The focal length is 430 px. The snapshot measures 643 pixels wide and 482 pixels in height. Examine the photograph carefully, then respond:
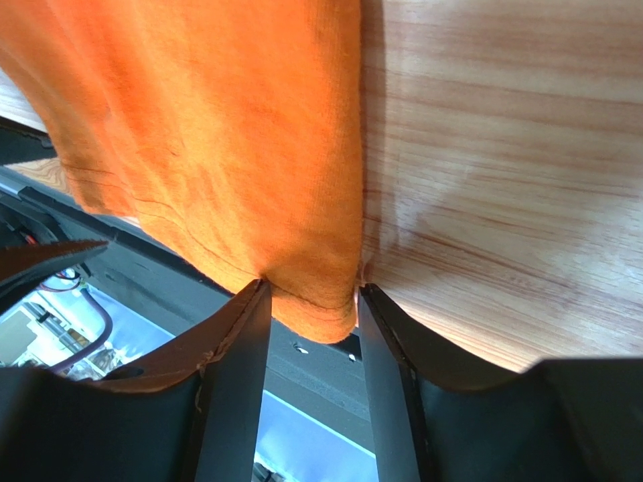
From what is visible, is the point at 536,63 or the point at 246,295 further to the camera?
the point at 246,295

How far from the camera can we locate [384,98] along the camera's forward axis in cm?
9.6

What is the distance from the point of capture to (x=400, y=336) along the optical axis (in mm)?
94

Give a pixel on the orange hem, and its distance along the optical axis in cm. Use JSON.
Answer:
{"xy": [213, 150], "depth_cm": 12.8}

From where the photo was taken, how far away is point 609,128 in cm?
7.5

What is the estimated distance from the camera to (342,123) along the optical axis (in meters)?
0.10

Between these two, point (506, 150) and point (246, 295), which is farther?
point (246, 295)

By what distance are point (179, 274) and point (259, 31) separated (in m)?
0.20

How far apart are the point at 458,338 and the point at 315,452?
29.1cm

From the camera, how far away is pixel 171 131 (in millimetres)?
140

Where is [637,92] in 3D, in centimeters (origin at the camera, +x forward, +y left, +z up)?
(6.9, -5.0, 2.4)

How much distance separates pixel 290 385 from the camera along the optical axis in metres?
0.28

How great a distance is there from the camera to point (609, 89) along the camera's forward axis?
2.80 inches

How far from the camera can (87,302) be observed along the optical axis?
0.48 metres

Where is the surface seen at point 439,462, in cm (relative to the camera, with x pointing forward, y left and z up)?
(6.0, -1.7, -3.1)

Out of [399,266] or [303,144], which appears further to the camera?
[399,266]

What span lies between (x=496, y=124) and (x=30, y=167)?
31.2 cm
